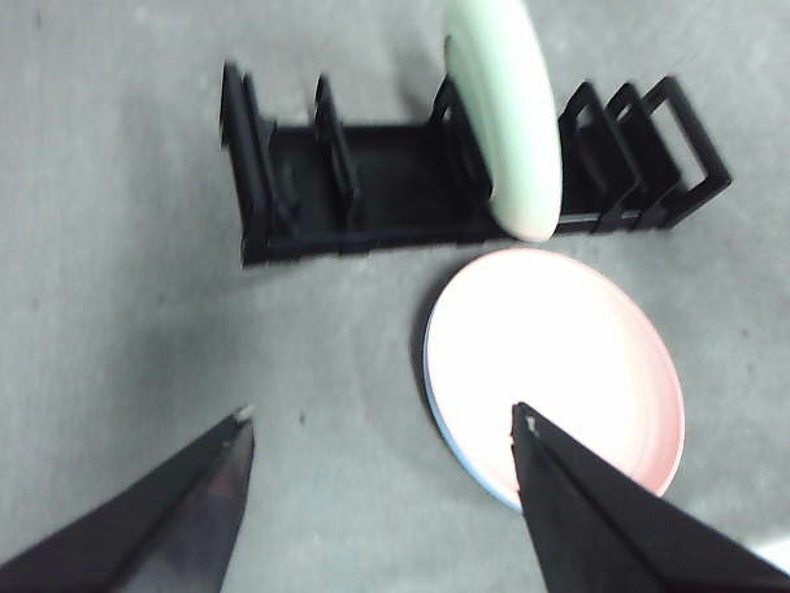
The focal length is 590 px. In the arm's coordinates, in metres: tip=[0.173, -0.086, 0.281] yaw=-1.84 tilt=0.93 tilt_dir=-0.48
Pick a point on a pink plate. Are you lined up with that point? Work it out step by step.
Pink plate: pixel (556, 366)
Where the gripper would land if it went straight down: (265, 563)
Error right in the image ≈ 0.207 m
Error up in the image ≈ 0.140 m
Image right, in the arm's axes = (cos(yaw), sin(yaw)) = (cos(-1.84), sin(-1.84)) = (-0.266, -0.964)
Image up, in the arm's axes = (-sin(yaw), cos(yaw)) = (0.964, -0.266)
Move = error right · image right + error up · image up = 0.207 · (-0.266, -0.964) + 0.140 · (0.964, -0.266) = (0.080, -0.237) m
Goal = tip + move = (0.173, -0.086) + (0.080, -0.237) = (0.253, -0.323) m
Distance to move = √(0.080² + (-0.237)²) = 0.250 m
Lined up (within 0.02 m)? 0.250 ≥ 0.02, so no
